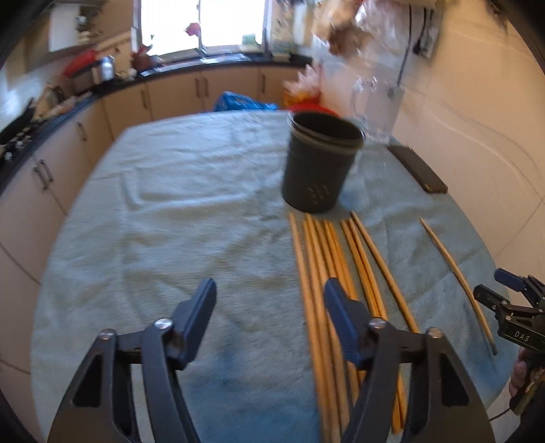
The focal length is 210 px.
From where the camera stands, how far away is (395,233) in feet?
0.77

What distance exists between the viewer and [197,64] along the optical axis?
948mm

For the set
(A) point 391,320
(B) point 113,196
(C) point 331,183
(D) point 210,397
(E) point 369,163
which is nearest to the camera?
(D) point 210,397

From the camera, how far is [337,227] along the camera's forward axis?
0.23 m

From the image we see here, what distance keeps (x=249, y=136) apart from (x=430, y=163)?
52.3 cm

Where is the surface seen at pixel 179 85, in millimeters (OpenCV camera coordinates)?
(-571, -885, 1001)

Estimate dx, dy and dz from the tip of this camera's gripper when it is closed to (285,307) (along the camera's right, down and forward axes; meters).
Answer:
(0.012, 0.034, 0.040)

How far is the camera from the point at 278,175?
291 mm

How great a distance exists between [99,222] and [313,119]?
11.75 inches

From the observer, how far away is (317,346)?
145 mm

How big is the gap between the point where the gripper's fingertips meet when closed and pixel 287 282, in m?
0.06

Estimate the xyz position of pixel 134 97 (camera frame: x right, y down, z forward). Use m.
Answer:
(-0.886, -0.842, 0.951)

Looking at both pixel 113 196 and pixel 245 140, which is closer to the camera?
pixel 113 196

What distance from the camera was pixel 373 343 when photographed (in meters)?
0.07

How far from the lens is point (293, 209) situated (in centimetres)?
24.7

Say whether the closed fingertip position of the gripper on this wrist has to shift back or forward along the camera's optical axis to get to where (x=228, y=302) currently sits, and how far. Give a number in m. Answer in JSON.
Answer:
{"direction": "forward", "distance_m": 0.038}

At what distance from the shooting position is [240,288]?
178 mm

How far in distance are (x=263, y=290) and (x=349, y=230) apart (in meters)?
0.12

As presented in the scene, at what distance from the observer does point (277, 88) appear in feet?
3.81

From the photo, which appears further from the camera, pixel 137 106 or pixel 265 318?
pixel 137 106

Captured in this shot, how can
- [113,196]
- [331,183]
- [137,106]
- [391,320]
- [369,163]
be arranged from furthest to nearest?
1. [137,106]
2. [369,163]
3. [113,196]
4. [331,183]
5. [391,320]

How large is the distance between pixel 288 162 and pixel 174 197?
0.485 ft

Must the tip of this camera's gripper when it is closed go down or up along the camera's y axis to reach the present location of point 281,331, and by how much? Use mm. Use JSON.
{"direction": "down", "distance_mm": 50}

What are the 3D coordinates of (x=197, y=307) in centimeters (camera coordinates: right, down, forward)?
(-3.3, 3.6, 8.5)

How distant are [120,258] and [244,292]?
0.14 metres

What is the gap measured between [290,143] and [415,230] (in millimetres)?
207
